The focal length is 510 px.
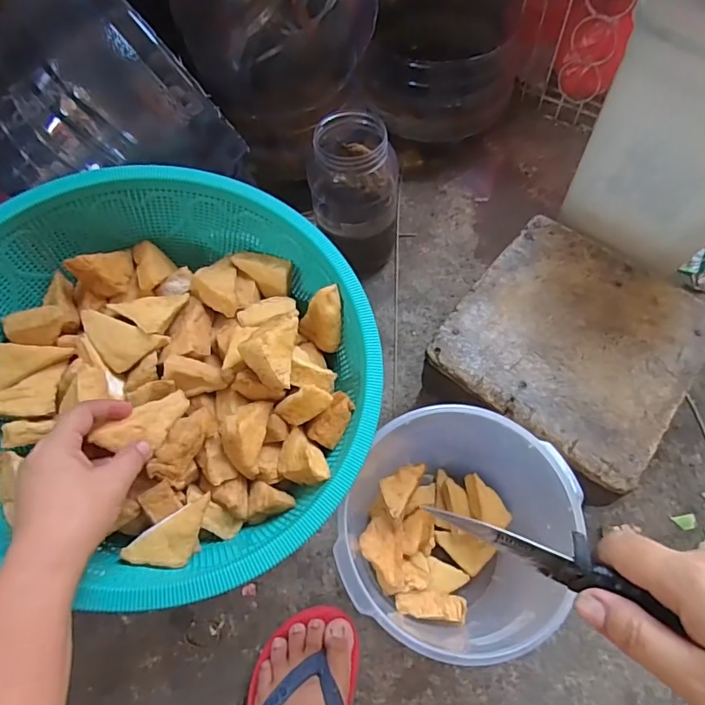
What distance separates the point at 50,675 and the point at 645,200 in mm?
699

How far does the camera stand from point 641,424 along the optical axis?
0.509 metres

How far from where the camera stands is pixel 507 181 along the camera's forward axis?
82.1 centimetres

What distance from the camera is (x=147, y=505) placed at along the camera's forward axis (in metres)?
0.396

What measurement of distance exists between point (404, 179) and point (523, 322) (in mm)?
385

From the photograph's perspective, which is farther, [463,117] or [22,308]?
[463,117]

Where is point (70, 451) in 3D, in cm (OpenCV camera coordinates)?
(-19.1, 6.8, 34.4)

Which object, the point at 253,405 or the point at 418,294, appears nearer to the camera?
the point at 253,405

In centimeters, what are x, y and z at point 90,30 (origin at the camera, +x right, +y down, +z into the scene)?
(-22.9, -28.1, 44.3)

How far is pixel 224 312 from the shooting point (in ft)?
1.599

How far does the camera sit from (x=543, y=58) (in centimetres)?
79.7

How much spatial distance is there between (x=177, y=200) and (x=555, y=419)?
432mm

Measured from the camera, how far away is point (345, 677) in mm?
500

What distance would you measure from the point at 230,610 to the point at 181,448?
0.260 meters

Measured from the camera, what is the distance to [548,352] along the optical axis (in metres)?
0.546

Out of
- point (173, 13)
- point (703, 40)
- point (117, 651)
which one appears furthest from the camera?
point (173, 13)

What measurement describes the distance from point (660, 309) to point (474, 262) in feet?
0.871

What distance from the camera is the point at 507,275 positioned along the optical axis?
587mm

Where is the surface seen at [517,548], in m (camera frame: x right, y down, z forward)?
(0.085, 0.101, 0.262)

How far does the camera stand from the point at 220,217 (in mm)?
502

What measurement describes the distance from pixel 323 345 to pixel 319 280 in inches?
2.57

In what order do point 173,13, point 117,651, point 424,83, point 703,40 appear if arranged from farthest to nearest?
point 424,83 > point 173,13 > point 117,651 > point 703,40

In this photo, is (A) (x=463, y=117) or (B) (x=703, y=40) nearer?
(B) (x=703, y=40)
